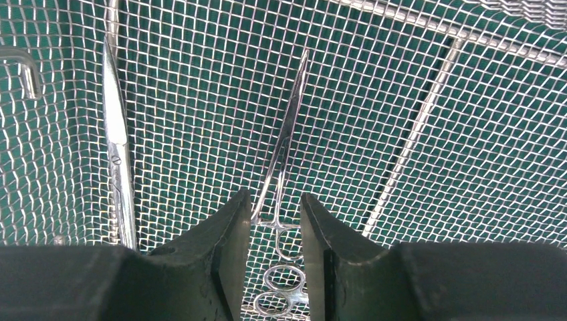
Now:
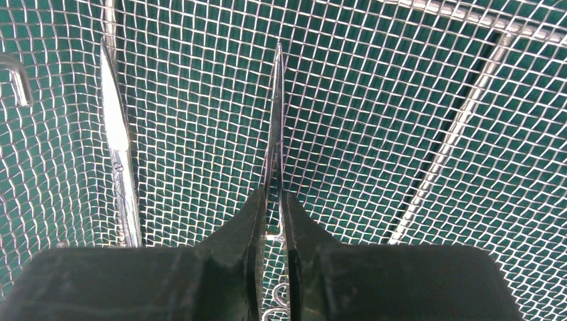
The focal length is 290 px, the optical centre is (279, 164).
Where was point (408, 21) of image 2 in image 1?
[381, 26]
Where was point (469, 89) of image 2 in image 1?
[430, 84]
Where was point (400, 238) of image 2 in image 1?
[378, 217]
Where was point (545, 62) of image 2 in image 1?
[487, 62]
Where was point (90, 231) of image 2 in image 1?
[82, 226]
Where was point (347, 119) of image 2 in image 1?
[331, 111]
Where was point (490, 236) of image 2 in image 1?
[452, 211]
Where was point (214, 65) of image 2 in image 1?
[212, 62]
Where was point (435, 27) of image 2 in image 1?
[403, 32]
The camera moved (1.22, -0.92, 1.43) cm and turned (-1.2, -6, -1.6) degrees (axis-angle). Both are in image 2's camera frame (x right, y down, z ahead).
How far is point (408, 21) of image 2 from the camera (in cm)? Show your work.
Match in image 1: (381, 26)
Lens distortion: small
Corrected for the turn = (381, 26) rotated by (1.2, 6, 1.6) degrees = (422, 16)
Disparity in x = 422 - 408 = 14 px
Pixels from centre = 422 - 279 = 143 px
Depth = (focal length × move right - pixels from centre × move ahead) / disparity = (290 × 1.22 - 143 × 1.43) / 14 = (353.8 - 204.49) / 14 = 149.31 / 14 = 10.7 cm
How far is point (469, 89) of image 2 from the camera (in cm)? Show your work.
Match in image 1: (430, 84)
Lens distortion: small
Corrected for the turn = (430, 84) rotated by (1.2, 6, 1.6) degrees = (475, 77)
Disparity in y = 77 - 89 = -12 px
Pixels from centre = 77 - 164 = -87 px
Depth = (focal length × move down - pixels from centre × move ahead) / disparity = (290 × (-0.92) - (-87) × 1.43) / (-12) = (-266.8 - (-124.41)) / (-12) = -142.39 / (-12) = 11.9 cm
